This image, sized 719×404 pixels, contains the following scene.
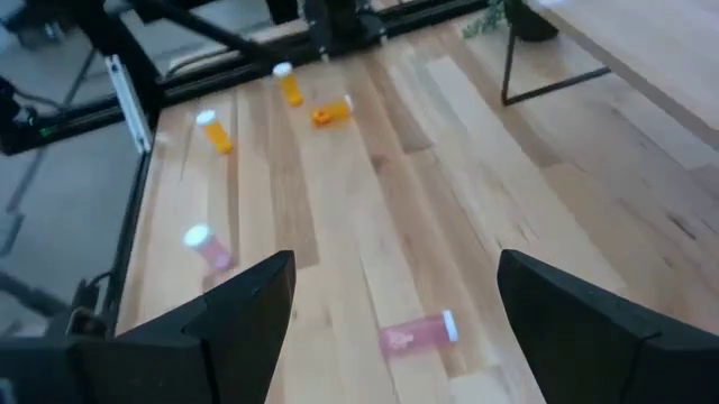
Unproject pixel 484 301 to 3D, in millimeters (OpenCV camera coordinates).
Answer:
(110, 89, 330)

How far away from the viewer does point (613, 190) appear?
1.229ft

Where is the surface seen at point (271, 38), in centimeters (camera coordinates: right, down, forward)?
(-18.6, -33.1, 72.1)

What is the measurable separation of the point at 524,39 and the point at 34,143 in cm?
86.8

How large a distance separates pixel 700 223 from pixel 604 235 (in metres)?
0.08

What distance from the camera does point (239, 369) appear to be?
70 millimetres

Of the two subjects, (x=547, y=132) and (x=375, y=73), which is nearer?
(x=547, y=132)

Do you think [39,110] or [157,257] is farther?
[39,110]

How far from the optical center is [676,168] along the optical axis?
0.38 meters

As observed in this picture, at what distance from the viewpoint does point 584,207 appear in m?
0.37

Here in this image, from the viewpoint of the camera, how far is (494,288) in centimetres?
33.6

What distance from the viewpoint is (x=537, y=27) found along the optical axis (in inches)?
21.03

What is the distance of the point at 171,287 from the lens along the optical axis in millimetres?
405

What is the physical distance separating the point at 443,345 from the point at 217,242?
247 mm

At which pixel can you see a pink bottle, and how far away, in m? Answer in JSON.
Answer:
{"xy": [418, 334], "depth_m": 0.316}

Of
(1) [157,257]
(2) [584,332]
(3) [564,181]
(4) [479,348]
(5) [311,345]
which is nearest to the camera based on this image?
(2) [584,332]

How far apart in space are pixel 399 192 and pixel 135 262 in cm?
33.2

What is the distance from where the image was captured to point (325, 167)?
1.569 feet
